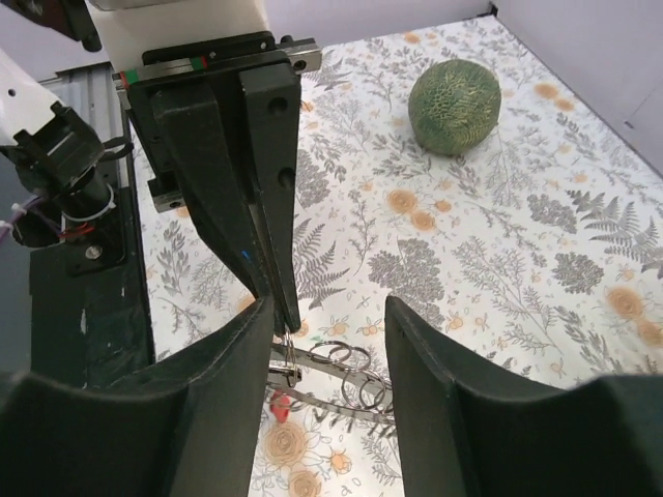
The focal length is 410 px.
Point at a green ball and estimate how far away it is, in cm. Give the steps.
Position in the image: (454, 103)
Endpoints: (454, 59), (454, 154)
Size in the image = 154 - 59 = 95 px
Actual size ≈ 11.9 cm
Distance from the camera = focal length * actual size / size in the image = 410 * 11.9 / 95 = 51.4 cm
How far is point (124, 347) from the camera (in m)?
0.437
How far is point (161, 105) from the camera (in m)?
0.138
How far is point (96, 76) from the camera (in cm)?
68.8
